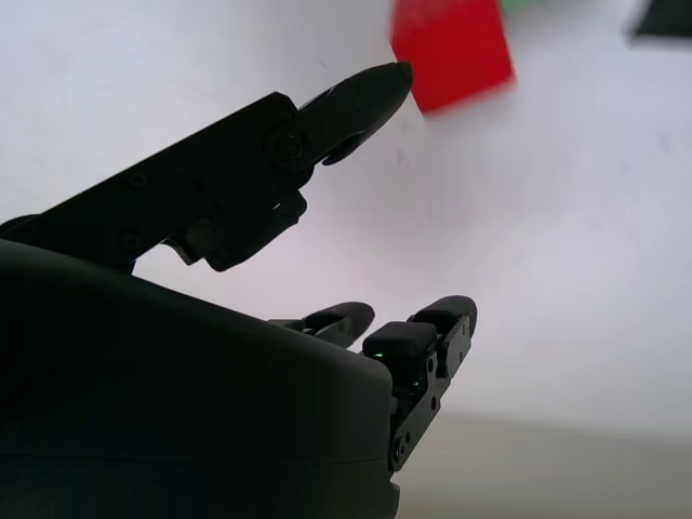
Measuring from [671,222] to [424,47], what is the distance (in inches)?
10.37

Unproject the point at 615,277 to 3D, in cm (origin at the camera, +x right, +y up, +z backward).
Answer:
(23.9, -1.5, -38.6)

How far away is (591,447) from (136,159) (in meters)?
0.859

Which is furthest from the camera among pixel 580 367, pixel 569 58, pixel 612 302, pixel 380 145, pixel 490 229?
pixel 580 367

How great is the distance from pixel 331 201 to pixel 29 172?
25.7cm

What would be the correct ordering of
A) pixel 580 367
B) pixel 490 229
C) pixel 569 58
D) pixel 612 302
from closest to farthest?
pixel 569 58 < pixel 490 229 < pixel 612 302 < pixel 580 367

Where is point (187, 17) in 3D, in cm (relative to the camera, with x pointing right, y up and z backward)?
(-9.7, 14.1, -24.5)

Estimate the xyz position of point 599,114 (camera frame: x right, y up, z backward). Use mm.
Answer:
(152, 91, -262)

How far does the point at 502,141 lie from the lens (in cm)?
28.6

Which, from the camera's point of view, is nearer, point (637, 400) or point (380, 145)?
point (380, 145)

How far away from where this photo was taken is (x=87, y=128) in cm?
31.5

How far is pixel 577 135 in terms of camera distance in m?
0.276

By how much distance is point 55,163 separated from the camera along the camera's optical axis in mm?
345

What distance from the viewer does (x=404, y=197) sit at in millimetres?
336

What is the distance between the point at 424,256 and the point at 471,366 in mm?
243

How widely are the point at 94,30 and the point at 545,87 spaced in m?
0.276

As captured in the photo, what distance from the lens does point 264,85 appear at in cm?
27.2

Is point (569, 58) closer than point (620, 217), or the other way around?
point (569, 58)

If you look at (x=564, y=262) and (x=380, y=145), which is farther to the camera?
(x=564, y=262)

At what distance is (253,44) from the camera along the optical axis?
0.253 meters

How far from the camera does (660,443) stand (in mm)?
725

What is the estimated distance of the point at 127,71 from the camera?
276 mm

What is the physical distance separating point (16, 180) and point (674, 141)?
507mm
